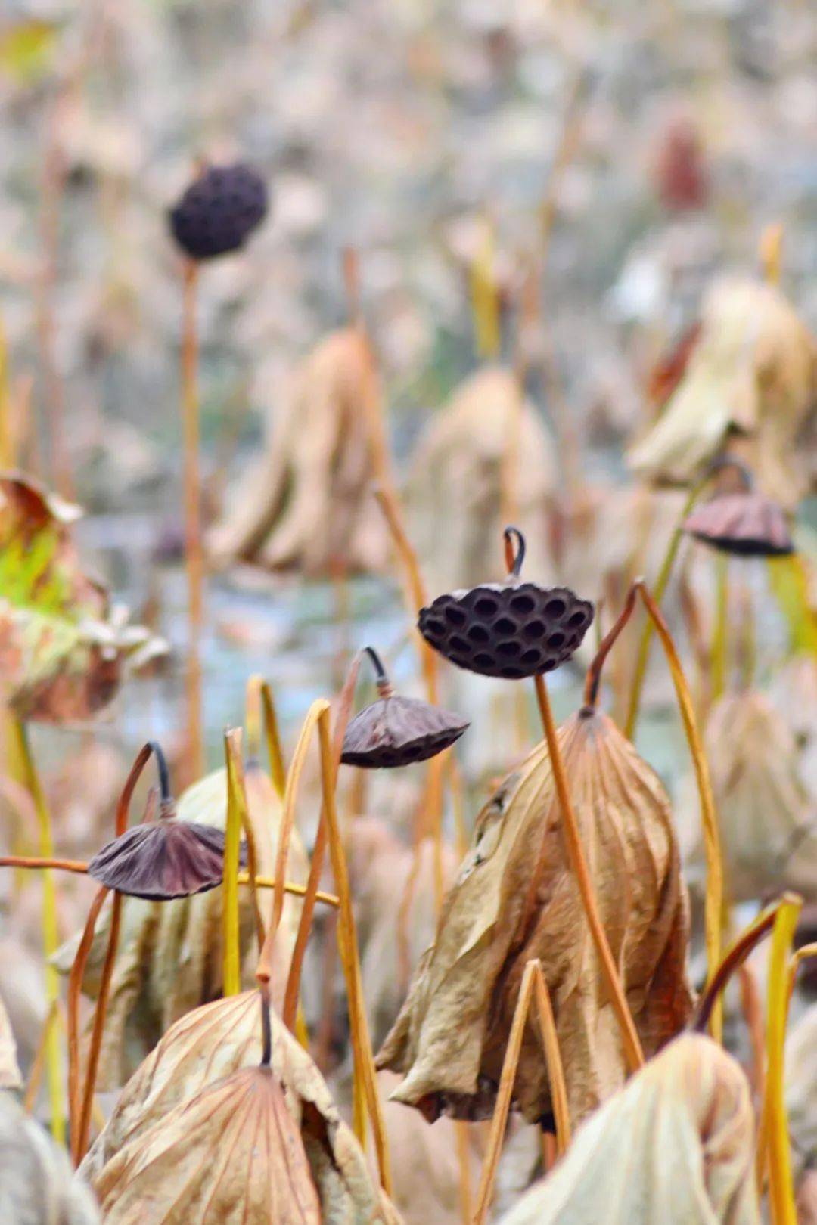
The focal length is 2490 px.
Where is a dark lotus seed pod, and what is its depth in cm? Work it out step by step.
Location: (507, 625)
Edge pixels: (419, 628), (591, 620)
Span in pixels = sqrt((591 - 419)**2 + (628 - 620)**2) = 172 px
True span ~ 10.0 cm
Distance = focal length * true span / span in pixels = 2490 * 10.0 / 172 = 144.8 cm
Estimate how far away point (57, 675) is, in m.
1.92
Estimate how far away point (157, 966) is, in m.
1.82
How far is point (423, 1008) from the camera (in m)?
1.65
